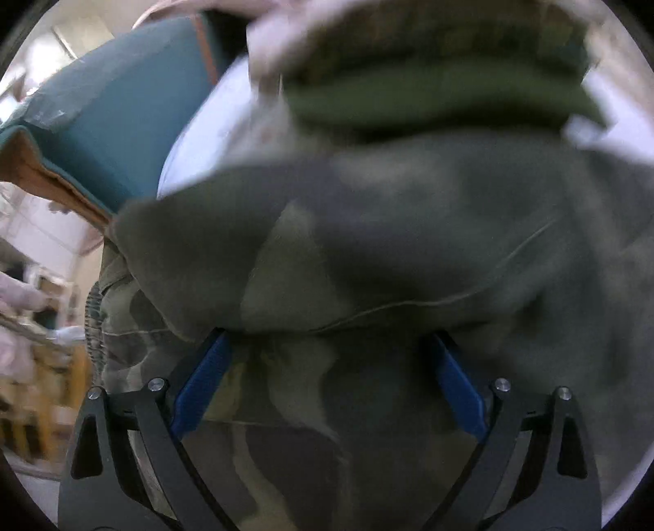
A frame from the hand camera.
Who is nearer to the camera, the surface at (297,106) or the surface at (189,144)?
Answer:
the surface at (297,106)
Could you estimate how far the surface at (460,323) is from the camera in centimeters?
Answer:
approx. 9.9 cm
Say the depth of the surface at (471,378). (in centimeters)
Answer:
approx. 7.1 cm
In this photo, does the surface at (410,397) lie less than 6 cm from the point the shot was taken from?
Answer:
nope
